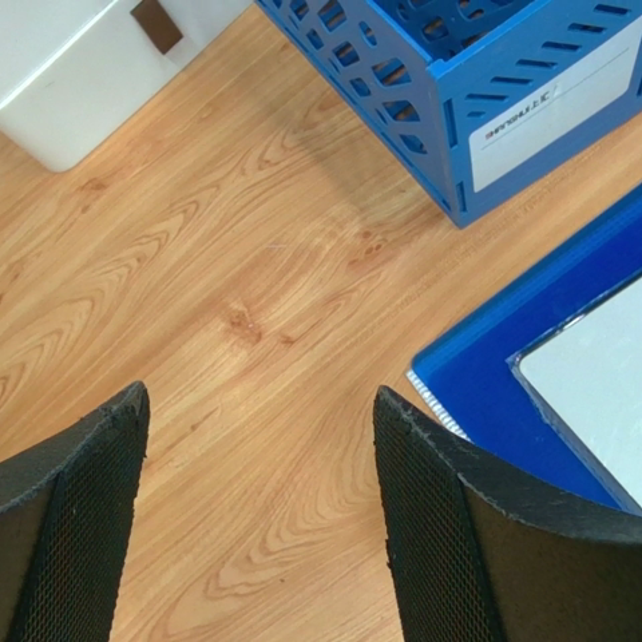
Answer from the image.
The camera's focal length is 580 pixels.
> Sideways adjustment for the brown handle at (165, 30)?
Close to 2.9 inches to the left.
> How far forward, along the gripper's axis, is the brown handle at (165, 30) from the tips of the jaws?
Roughly 13.6 inches ahead of the tips.
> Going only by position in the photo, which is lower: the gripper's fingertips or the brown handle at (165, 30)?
The gripper's fingertips are lower in the photo.
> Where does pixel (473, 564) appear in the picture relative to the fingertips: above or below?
In the picture, pixel (473, 564) is below the fingertips.
